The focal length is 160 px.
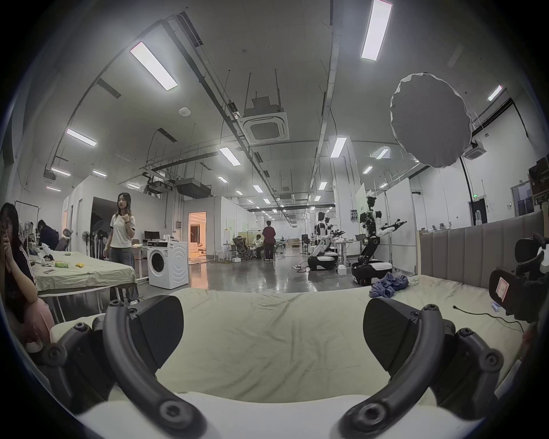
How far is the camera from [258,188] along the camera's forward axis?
863.7 cm

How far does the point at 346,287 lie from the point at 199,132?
7141mm

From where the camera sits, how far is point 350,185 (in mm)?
6345

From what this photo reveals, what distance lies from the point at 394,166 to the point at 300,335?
1064.4cm

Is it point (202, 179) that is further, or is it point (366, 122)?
point (202, 179)

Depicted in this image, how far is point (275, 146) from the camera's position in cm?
723.9

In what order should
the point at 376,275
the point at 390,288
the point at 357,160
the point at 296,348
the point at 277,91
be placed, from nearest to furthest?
the point at 296,348 → the point at 390,288 → the point at 376,275 → the point at 277,91 → the point at 357,160

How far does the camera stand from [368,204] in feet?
8.835

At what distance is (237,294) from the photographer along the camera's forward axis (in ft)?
3.548

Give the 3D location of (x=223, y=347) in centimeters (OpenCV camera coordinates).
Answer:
(-17.4, 43.8, 42.7)

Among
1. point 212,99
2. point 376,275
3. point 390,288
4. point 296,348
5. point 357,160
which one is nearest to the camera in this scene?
point 296,348

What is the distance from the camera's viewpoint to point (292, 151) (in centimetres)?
756.4

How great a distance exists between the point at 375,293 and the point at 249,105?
19.965 feet

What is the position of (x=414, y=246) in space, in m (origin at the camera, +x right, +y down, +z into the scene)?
(2.495, 0.465, 2.172)

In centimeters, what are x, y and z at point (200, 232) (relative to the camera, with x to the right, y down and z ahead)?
(-392.5, 63.9, 804.1)

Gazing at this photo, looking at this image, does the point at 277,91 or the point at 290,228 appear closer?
the point at 277,91

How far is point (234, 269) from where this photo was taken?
4.901 metres

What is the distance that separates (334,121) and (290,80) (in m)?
2.452

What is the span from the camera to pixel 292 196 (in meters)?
9.019

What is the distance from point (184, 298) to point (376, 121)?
7890mm

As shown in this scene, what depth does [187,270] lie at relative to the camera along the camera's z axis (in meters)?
2.822

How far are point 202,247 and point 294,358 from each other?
28.029 feet

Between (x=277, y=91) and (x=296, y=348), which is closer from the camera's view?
(x=296, y=348)
